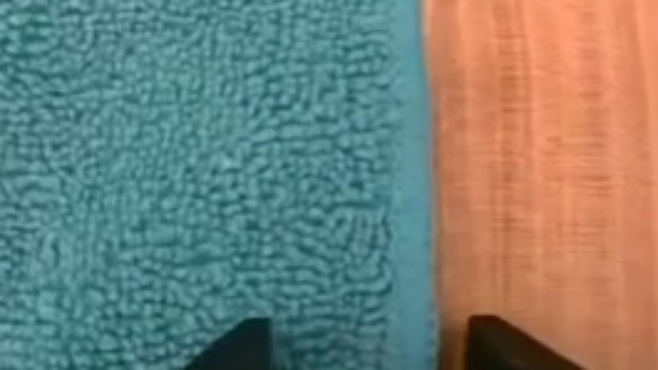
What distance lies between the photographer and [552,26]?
107 mm

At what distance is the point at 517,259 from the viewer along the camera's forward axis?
10.3 centimetres

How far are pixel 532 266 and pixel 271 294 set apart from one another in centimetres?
3.4

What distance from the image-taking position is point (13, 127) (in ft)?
0.373

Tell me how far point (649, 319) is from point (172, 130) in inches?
2.63

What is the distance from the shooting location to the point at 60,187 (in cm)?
11.2

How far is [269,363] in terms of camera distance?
9.4 cm

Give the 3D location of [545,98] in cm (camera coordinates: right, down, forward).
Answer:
(2.8, -1.1, 10.6)

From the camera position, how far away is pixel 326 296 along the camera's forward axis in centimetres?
10.6

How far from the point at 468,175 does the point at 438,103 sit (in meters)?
0.011

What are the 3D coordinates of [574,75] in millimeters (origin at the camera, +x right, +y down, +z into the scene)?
(32, -14, 106)

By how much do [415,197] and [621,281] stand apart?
28 millimetres

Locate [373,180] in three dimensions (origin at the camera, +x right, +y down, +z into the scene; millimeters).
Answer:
(6, -1, 108)

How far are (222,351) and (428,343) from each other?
0.090ft

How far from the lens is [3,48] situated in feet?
0.378

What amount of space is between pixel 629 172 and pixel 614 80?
12mm

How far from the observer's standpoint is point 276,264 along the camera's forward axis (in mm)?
107

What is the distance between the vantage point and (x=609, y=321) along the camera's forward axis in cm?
10.1
